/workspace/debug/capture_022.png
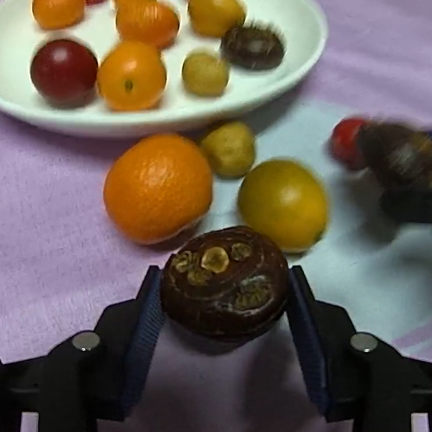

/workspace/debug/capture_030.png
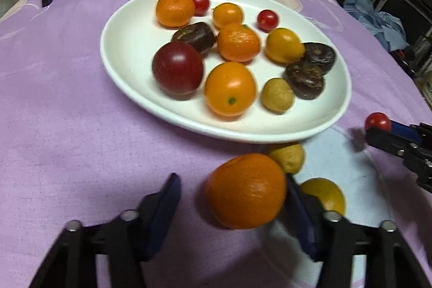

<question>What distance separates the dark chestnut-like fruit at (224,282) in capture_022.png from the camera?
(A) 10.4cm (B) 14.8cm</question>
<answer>(A)</answer>
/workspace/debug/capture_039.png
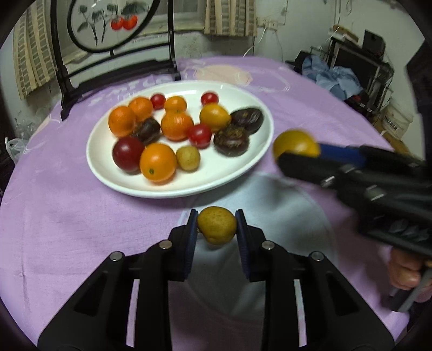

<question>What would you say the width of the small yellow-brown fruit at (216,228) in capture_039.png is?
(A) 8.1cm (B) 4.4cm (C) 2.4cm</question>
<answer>(C)</answer>
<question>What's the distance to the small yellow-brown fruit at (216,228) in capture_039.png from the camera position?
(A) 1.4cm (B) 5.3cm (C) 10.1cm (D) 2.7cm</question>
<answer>(C)</answer>
